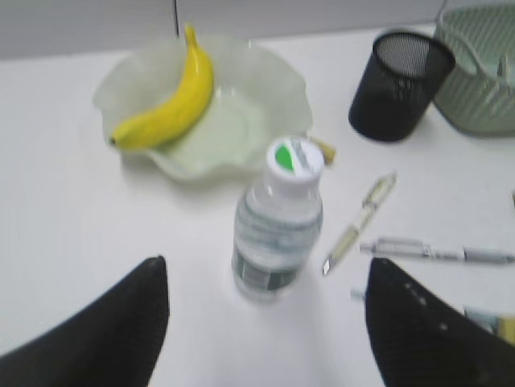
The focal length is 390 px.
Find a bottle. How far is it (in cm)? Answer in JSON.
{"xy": [278, 219], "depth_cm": 22.9}
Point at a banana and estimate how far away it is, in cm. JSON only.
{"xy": [162, 124], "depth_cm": 38.3}
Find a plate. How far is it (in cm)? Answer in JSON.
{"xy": [260, 105], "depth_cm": 46.2}
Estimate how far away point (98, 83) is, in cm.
47.7
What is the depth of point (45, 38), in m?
0.481
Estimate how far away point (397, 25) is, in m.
0.596
